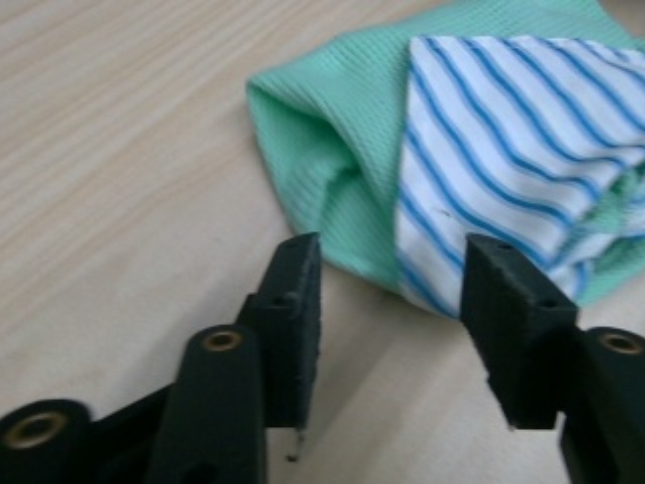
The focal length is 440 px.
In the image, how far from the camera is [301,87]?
151 mm

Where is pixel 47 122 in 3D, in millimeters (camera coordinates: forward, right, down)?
(165, -99, -43)

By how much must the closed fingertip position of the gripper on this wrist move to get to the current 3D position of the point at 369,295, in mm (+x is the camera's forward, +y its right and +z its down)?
(33, -2, 10)

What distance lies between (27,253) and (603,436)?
0.162m

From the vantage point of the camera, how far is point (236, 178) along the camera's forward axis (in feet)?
0.525

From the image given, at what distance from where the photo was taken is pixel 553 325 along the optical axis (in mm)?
69

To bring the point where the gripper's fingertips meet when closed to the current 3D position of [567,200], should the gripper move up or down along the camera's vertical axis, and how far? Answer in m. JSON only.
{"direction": "up", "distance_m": 0.021}

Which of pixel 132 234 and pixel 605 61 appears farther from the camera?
pixel 605 61

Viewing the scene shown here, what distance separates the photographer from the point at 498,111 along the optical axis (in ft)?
0.537

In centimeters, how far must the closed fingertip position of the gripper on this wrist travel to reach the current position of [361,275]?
2.7

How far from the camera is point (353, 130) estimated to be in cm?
14.7

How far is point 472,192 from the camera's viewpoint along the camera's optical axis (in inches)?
5.82

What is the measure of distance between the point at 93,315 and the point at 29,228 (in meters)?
0.038

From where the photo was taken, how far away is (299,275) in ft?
0.276

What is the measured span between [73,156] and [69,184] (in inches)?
0.44

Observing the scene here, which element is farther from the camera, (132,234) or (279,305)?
(132,234)

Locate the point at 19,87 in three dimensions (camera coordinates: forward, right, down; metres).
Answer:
(0.170, -0.112, -0.057)

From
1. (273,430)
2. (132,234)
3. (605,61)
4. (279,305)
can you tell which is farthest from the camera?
(605,61)

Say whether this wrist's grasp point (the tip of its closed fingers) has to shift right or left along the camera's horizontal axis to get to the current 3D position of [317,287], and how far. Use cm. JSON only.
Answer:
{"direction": "left", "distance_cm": 1.9}

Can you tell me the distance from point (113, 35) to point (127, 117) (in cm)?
4.2

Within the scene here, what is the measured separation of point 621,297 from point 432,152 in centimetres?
8.6

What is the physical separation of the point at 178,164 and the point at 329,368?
89 mm

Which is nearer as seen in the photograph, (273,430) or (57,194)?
(273,430)

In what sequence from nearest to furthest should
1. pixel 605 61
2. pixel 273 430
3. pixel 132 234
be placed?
pixel 273 430 → pixel 132 234 → pixel 605 61

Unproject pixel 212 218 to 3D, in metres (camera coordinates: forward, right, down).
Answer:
(0.154, -0.037, -0.008)

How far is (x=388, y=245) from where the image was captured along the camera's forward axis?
13.8 centimetres

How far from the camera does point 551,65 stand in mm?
174
